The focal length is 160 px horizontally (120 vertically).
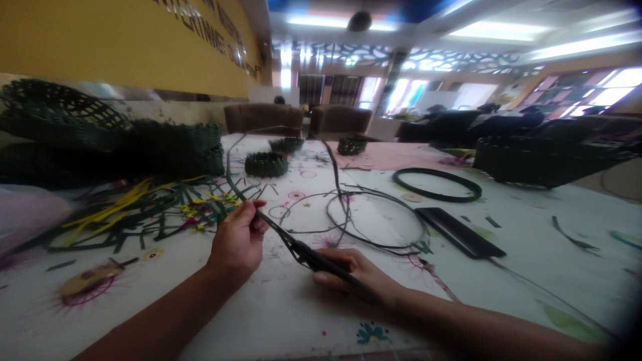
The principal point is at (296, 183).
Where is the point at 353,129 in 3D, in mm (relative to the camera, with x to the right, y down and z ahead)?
(614, -775, 1675)

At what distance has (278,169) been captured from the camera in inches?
22.09

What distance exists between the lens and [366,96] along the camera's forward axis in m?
5.131

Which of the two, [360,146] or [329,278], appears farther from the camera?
[360,146]

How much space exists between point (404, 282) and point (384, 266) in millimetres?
35

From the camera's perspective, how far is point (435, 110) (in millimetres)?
2954

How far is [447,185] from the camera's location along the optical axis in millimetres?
586

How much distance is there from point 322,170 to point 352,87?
611.0 cm

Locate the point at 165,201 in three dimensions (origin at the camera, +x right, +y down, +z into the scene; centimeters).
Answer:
(-35.9, 6.3, 42.6)

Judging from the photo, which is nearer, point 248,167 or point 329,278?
point 329,278

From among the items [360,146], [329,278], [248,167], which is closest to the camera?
[329,278]

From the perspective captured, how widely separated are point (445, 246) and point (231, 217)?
438 mm

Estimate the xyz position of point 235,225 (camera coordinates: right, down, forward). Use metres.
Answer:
(-0.080, 0.073, 0.204)

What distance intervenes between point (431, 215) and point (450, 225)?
1.72 inches

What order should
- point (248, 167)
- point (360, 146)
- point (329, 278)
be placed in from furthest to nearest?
point (360, 146) > point (248, 167) > point (329, 278)

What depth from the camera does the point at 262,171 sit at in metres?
0.539

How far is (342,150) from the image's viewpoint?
87.7cm

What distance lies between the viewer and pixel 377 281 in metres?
0.180

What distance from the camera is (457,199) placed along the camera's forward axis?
0.499 meters

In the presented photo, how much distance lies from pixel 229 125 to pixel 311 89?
14.422ft

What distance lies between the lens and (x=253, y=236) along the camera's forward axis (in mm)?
243

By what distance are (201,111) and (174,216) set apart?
1.367 m
